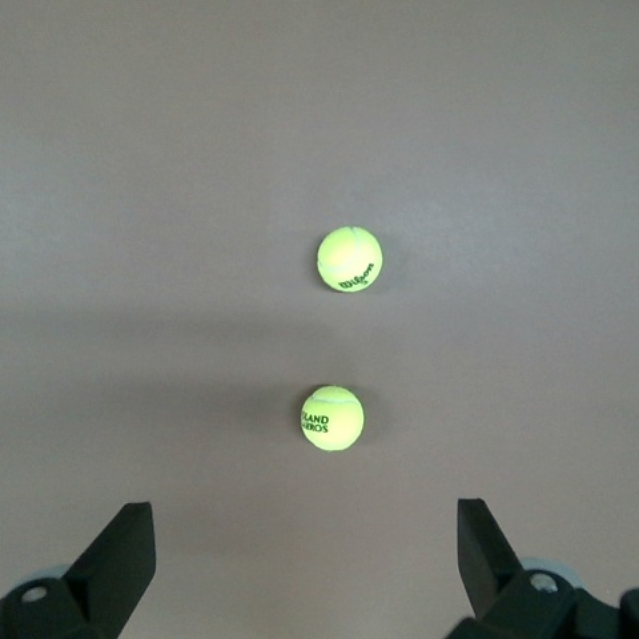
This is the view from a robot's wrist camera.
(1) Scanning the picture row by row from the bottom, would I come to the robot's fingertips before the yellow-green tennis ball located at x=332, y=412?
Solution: yes
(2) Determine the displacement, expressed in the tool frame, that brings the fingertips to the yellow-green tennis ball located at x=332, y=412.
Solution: right: 6mm / down: 76mm / forward: 364mm
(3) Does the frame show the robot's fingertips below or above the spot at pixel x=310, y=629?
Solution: above
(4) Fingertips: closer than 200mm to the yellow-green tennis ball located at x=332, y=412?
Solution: no
